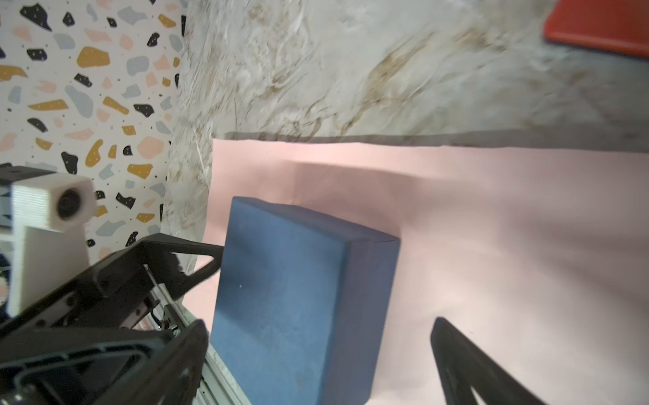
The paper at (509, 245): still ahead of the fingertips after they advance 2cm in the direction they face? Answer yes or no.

yes

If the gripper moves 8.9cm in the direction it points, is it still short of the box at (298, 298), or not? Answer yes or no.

no

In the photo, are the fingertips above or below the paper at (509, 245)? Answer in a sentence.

The fingertips appear below the paper at (509, 245) in the photo.

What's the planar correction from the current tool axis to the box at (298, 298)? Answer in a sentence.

The alignment correction needed for the box at (298, 298) in the gripper frame is 1.1cm left and 2.5cm down.

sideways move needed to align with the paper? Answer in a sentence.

The left/right gap between the gripper fingers and the paper measures 11.2cm right.

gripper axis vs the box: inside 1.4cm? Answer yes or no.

no

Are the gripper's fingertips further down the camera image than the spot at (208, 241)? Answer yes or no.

Yes.

